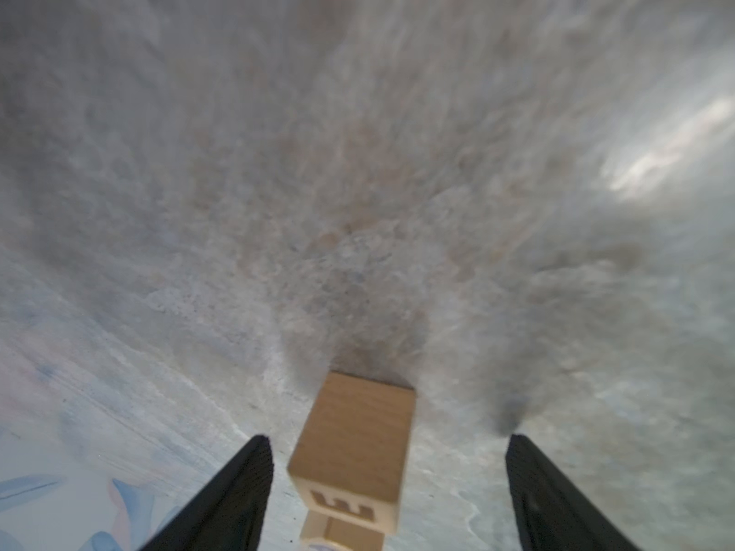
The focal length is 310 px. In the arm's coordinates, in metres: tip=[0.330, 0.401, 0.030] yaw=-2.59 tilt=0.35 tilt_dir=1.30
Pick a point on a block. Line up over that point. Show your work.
Block: pixel (351, 450)
Spot straight below the gripper: (397, 451)
Offset right in the picture: about -0.011 m
Offset up in the picture: about 0.013 m
Picture right, in the arm's axes = (cos(yaw), sin(yaw)) = (cos(-2.59), sin(-2.59)) = (-0.852, -0.524)
Picture up, in the arm's axes = (-sin(yaw), cos(yaw)) = (0.524, -0.852)
Move = offset right * picture right + offset up * picture up = -0.011 * (-0.852, -0.524) + 0.013 * (0.524, -0.852) = (0.016, -0.005) m
Target = tip + move = (0.330, 0.401) + (0.016, -0.005) = (0.346, 0.396) m
Distance to move = sqrt(0.016^2 + (-0.005)^2) = 0.017 m
Lined up already (within 0.02 m)? 0.017 < 0.02, so yes
